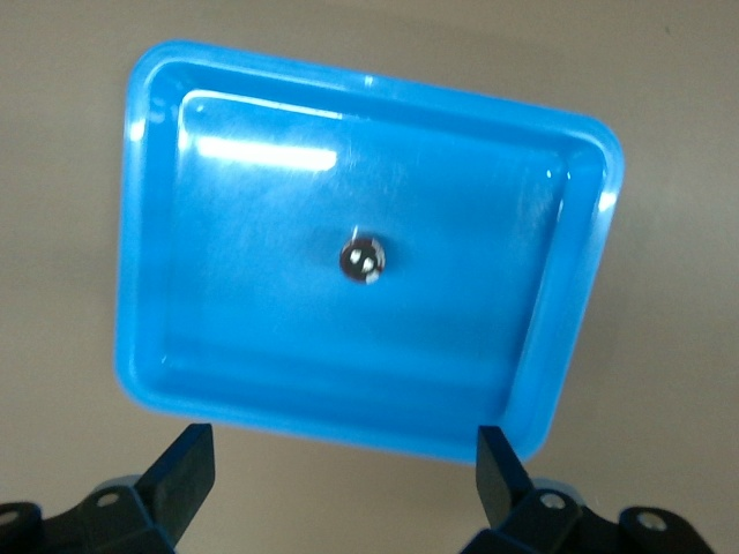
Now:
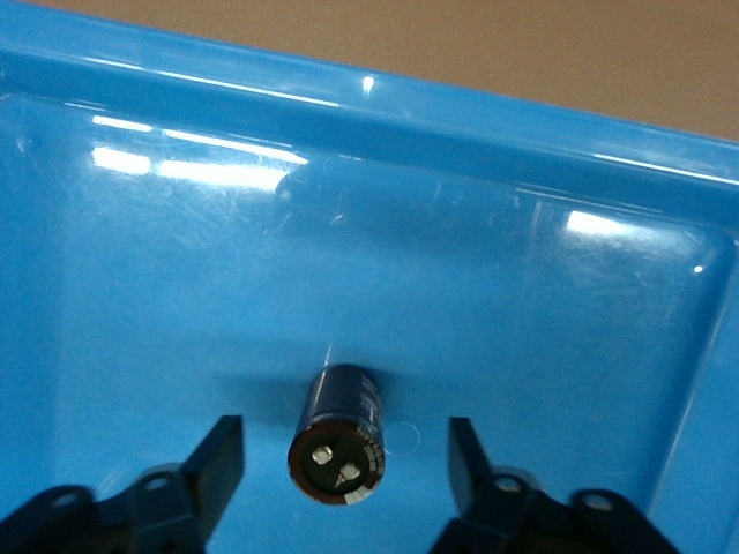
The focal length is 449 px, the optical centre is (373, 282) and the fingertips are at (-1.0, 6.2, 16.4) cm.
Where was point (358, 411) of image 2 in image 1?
[372, 239]
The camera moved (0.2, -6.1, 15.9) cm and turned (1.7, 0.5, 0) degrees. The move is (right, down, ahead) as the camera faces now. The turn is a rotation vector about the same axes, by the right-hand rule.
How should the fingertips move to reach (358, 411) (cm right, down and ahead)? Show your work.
Match in image 1: (372, 239)
Lens distortion: small
Without the rotation = (372, 239) rotated by (-1.7, -0.5, 0) degrees = (368, 252)
Disparity in y = 252 - 411 = -159 px
Pixels from centre = 252 - 282 = -30 px
Depth = (focal length × move down - pixels from centre × move ahead) / disparity = (449 × (-6.1) - (-30) × 15.9) / (-159) = (-2738.9 - (-477)) / (-159) = -2261.9 / (-159) = 14.2 cm
Right of the camera = (x - centre x) × depth / focal length = (358 - 373) × 14.2 / 449 = -0.5 cm
Down from the camera = (y - centre y) × depth / focal length = (411 - 282) × 14.2 / 449 = 4.1 cm
Offset = (right, down, depth) - fingertips = (-0.5, 4.1, 14.2) - (-1.0, 6.2, 16.4) = (0.5, -2.1, -2.2) cm
Would the fingertips close on that exact spot? no
